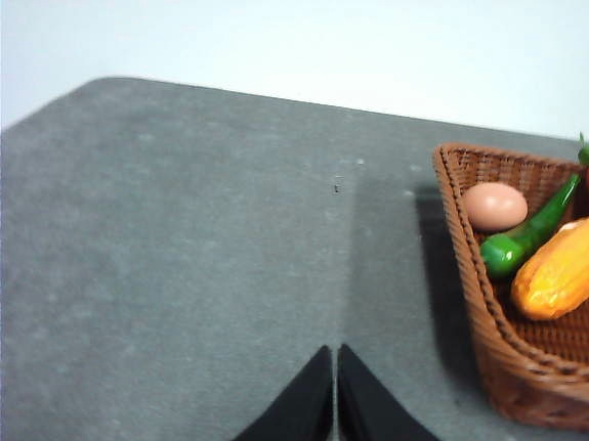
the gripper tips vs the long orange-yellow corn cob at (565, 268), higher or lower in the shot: lower
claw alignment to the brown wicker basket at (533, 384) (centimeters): right 8.9, down 6.2
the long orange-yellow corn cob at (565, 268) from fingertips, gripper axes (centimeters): right 15.1, down 5.1, forward 17.9
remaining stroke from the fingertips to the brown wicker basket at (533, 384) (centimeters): 7.2
